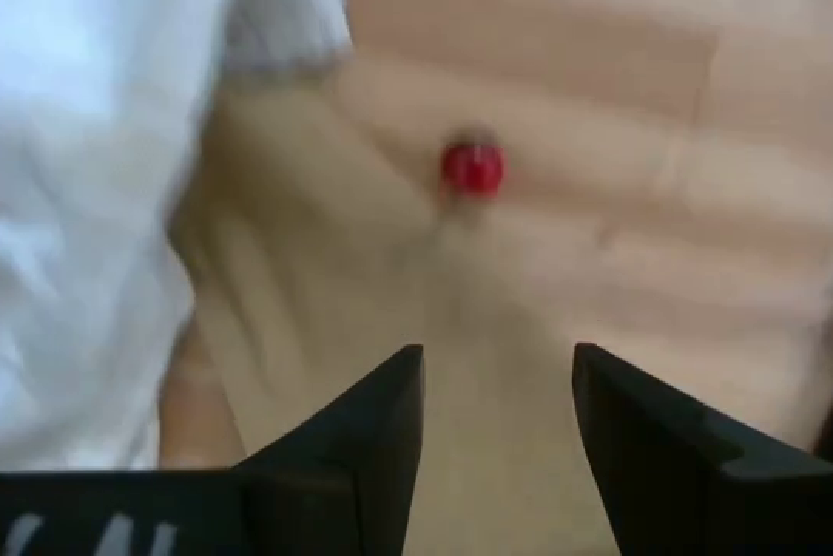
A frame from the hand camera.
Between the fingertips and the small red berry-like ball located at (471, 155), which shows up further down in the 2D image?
The fingertips.
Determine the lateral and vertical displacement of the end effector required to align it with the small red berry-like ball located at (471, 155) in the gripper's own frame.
Left: 0.6 centimetres / up: 3.3 centimetres.
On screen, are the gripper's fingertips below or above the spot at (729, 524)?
Above.
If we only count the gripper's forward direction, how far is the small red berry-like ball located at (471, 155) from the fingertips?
About 9.2 centimetres.
